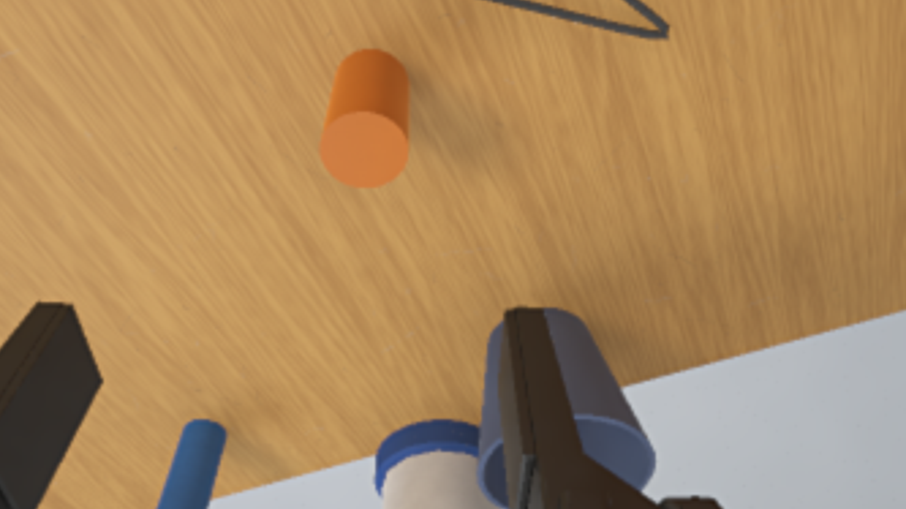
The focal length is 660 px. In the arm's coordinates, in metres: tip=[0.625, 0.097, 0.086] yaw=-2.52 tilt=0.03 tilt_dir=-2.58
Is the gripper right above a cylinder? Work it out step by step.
Cylinder: pixel (365, 121)
Where the gripper would land: (356, 19)
Gap right in the picture ≈ 0.007 m
Gap up in the picture ≈ -0.017 m
Picture right, in the arm's axes = (cos(yaw), sin(yaw)) = (cos(-2.52), sin(-2.52)) = (-0.813, -0.582)
Picture up, in the arm's axes = (-sin(yaw), cos(yaw)) = (0.582, -0.813)
Move = gap right * picture right + gap up * picture up = 0.007 * (-0.813, -0.582) + (-0.017) * (0.582, -0.813) = (-0.016, 0.010) m
Goal = tip + move = (0.625, 0.097) + (-0.016, 0.010) = (0.609, 0.107) m
Distance to move = sqrt((-0.016)^2 + 0.010^2) = 0.019 m
Lined up (within 0.02 m)? 0.019 < 0.02, so yes
